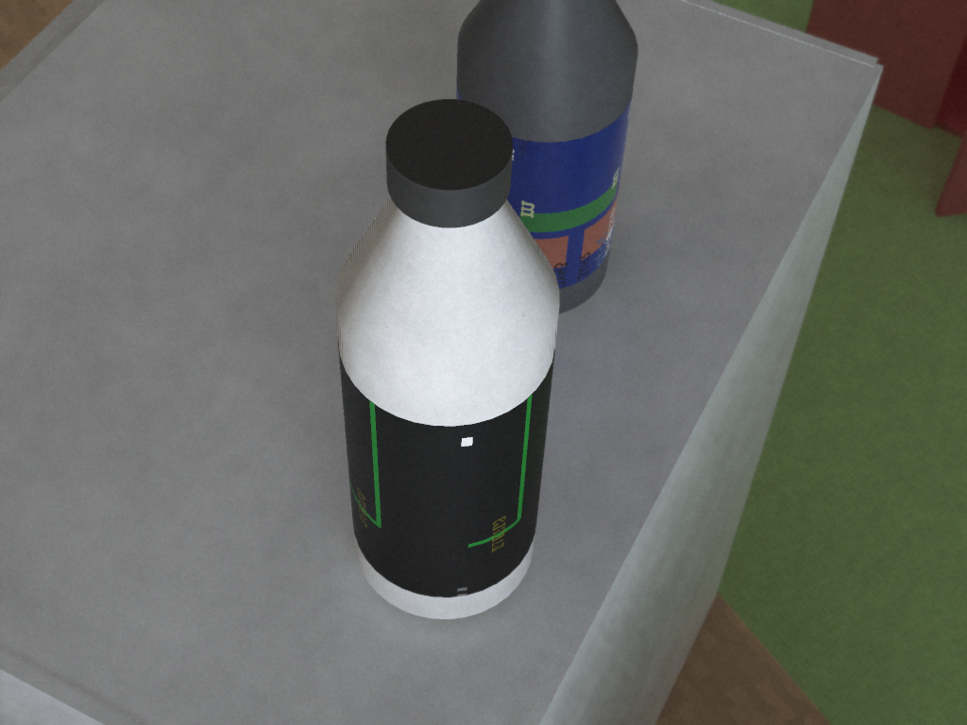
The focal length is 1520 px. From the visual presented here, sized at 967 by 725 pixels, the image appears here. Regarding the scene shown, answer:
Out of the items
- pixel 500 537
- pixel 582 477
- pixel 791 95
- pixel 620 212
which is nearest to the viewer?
pixel 500 537

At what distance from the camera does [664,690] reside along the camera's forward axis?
93.1 centimetres

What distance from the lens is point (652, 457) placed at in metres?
0.526

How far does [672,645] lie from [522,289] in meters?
0.507

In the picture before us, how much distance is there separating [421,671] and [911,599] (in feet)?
5.566

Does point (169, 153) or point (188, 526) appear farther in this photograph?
point (169, 153)

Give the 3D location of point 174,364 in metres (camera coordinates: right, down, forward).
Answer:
(-0.111, 0.001, 0.544)

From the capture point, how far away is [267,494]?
513 mm

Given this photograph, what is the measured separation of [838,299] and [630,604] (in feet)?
6.125

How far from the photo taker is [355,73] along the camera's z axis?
0.638 meters

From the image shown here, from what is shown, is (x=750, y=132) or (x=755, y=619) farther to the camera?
(x=755, y=619)

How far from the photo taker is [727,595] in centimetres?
204.4

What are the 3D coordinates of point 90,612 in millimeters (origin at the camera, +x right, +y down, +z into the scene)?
(-126, 80, 485)

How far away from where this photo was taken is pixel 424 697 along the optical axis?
471 mm

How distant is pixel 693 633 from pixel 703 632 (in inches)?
1.75

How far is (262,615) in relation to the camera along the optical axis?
1.594 ft

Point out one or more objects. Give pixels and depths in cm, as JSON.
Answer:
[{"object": "bottle", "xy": [446, 368], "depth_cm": 38.1}]

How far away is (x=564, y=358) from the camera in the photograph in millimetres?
551
